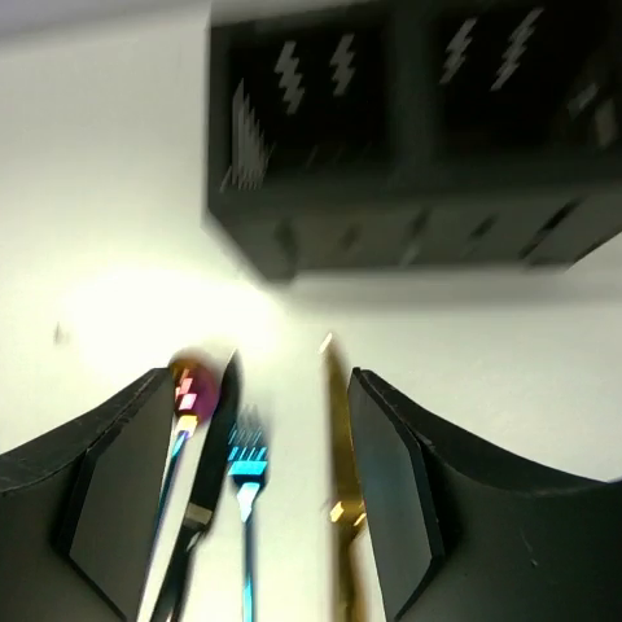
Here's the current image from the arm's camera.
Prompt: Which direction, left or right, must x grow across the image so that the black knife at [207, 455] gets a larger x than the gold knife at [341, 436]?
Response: Left.

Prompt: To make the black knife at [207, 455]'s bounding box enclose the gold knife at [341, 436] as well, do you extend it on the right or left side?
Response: Right.

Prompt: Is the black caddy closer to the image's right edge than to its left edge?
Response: Yes.

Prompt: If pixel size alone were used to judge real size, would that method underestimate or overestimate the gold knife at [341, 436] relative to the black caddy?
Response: Underestimate.

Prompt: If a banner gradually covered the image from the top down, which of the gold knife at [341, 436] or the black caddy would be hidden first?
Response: The black caddy.

